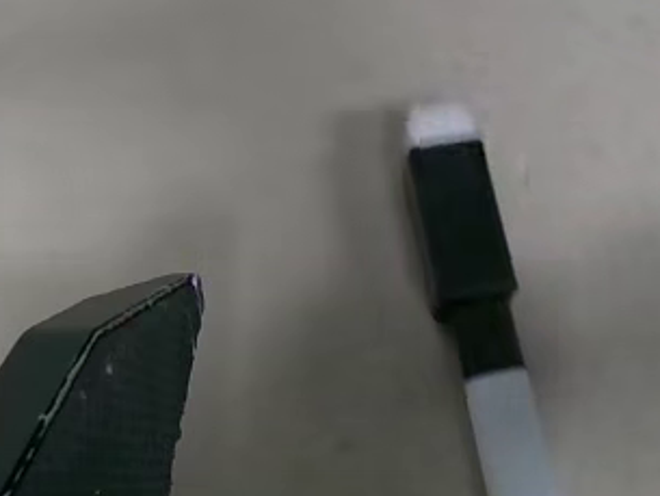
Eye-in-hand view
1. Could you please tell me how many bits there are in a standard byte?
Eight bits.
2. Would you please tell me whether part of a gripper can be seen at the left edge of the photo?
Yes, part of a gripper is visible there.
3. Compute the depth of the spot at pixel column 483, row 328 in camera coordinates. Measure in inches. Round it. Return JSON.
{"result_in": 5}
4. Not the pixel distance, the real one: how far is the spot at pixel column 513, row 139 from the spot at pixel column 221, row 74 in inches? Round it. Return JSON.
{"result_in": 2}
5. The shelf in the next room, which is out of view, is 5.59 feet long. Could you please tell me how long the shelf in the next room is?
5.59 feet.
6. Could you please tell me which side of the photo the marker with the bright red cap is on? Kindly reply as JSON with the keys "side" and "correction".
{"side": "right", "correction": "The marker's cap is black, not bright red."}
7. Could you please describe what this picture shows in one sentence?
A white marker with a black cap and a white tip on its end lies on a plain greyish surface, with a dark gripper finger at the lower left.
